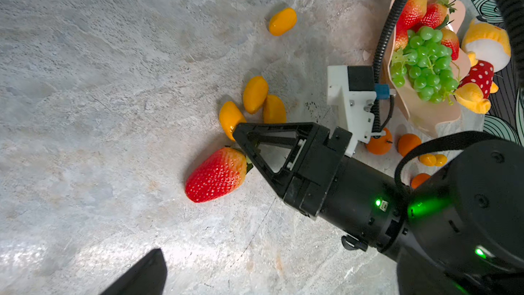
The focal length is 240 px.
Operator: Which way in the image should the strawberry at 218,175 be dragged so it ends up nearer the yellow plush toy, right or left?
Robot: right
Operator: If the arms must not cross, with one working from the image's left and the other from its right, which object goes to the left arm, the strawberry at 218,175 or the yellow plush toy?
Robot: the strawberry
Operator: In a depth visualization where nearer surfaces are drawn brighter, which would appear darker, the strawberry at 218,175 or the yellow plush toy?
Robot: the yellow plush toy
